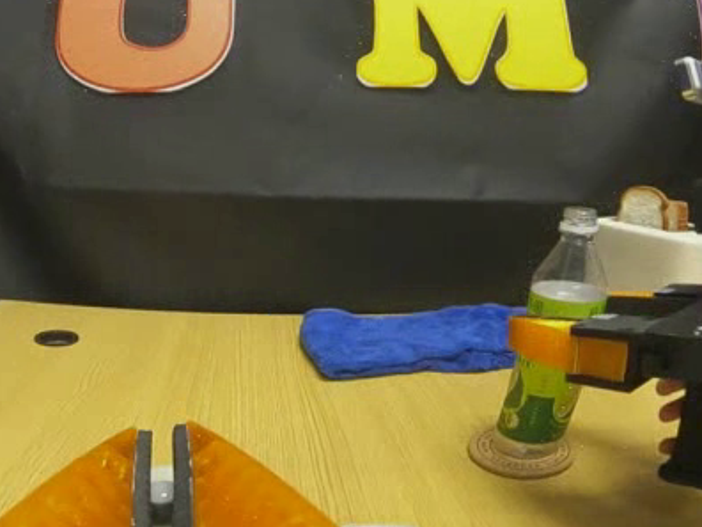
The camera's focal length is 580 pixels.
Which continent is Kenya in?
Kenya is in Africa.

What distance is the bottle at (x=566, y=279) from the camera at?
Approximately 38 centimetres.

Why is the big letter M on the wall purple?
It isn't purple; it's yellow.

what depth is point (x=289, y=430) at
45 centimetres, roughly.

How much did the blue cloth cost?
I can't tell from the photo what the cloth cost.

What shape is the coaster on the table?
Round and flat.

How far away does point (x=101, y=424) sit from the point where this was shot?
Point (x=101, y=424) sits about 41 centimetres away.

